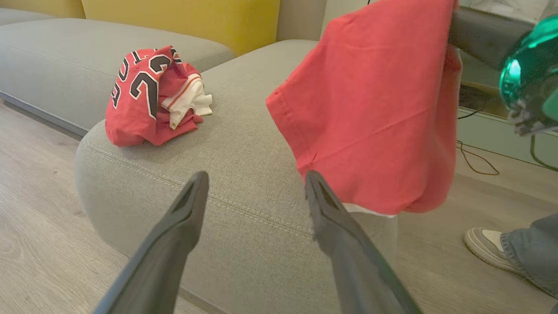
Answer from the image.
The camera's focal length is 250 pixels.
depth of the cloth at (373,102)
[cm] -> ~17.3 cm
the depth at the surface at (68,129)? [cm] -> ~89.0 cm
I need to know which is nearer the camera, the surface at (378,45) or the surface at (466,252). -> The surface at (378,45)
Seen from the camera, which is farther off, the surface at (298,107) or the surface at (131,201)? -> The surface at (131,201)
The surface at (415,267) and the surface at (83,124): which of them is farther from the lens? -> The surface at (83,124)
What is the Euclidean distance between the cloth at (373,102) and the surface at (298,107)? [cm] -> ~6.3 cm
